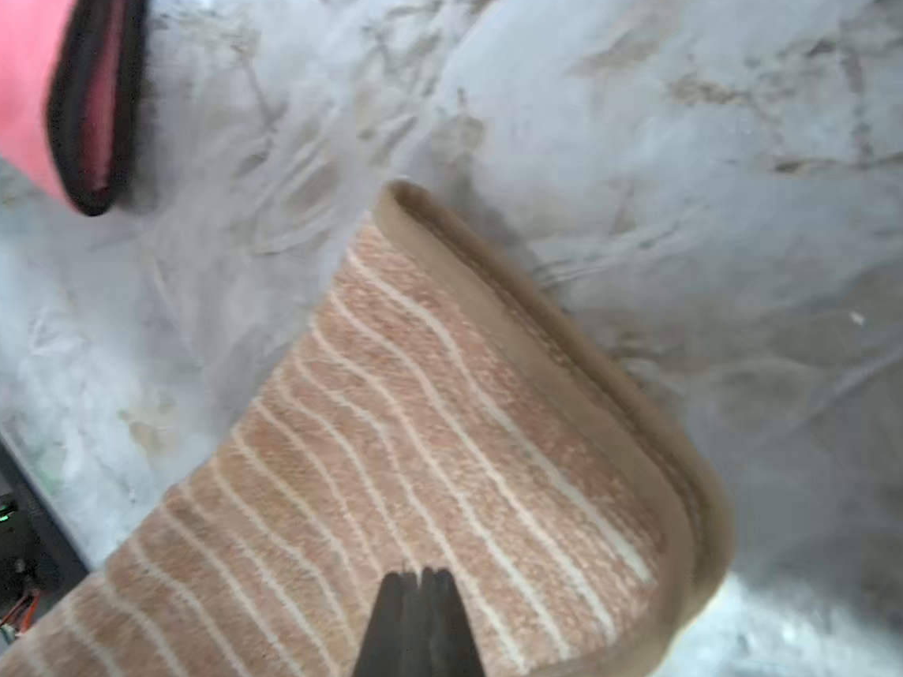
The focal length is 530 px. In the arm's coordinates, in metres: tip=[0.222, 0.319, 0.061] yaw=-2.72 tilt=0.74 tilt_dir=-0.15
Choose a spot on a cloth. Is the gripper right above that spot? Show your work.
Cloth: at (444, 435)
Spot straight below the gripper: (521, 518)
Error right in the image ≈ -0.021 m
Error up in the image ≈ 0.014 m
Image right, in the arm's axes = (cos(yaw), sin(yaw)) = (cos(-2.72), sin(-2.72)) = (-0.912, -0.409)
Image up, in the arm's axes = (-sin(yaw), cos(yaw)) = (0.409, -0.912)
Move = error right × image right + error up × image up = -0.021 × (-0.912, -0.409) + 0.014 × (0.409, -0.912) = (0.025, -0.004) m
New position = tip + move = (0.222, 0.319) + (0.025, -0.004) = (0.247, 0.315) m
Length of the move = √(0.025² + (-0.004)²) = 0.025 m
Lined up (within 0.02 m)? 0.025 ≥ 0.02, so no
